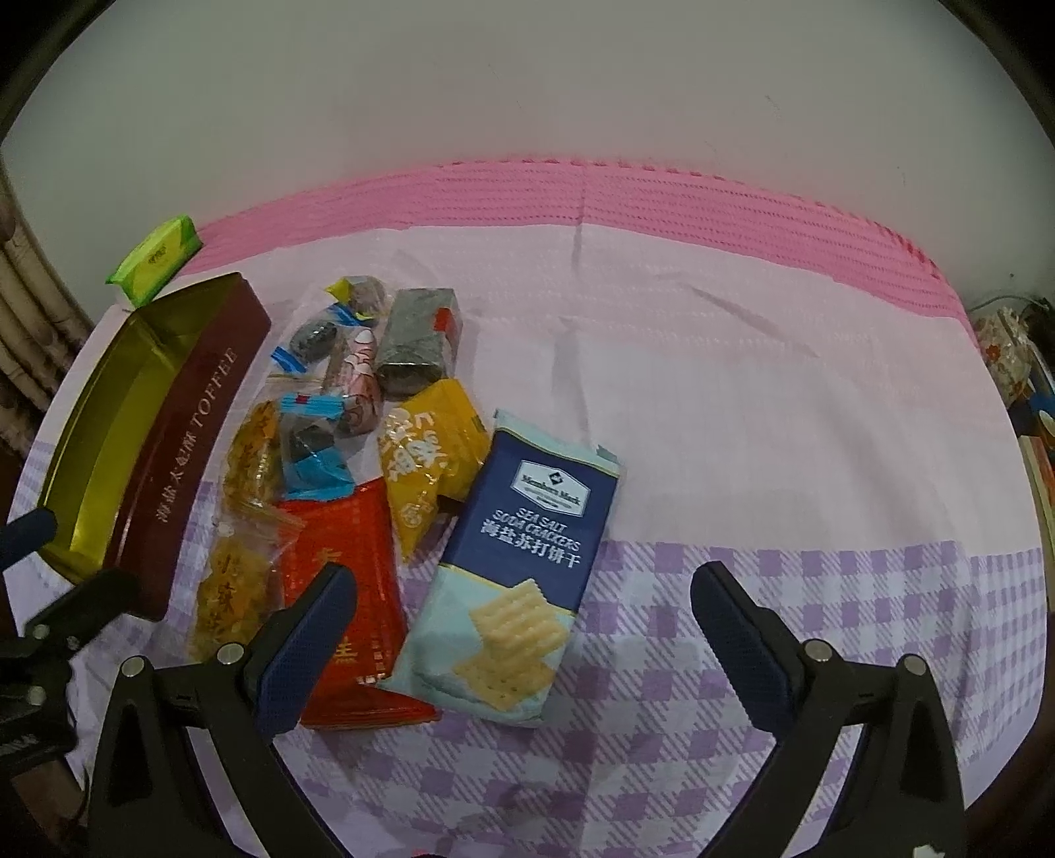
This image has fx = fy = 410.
how wide the blue soda cracker pack at (485, 645) is?
5.4 centimeters
Let me know the depth of the yellow pack at (434, 442).
15.5 centimeters
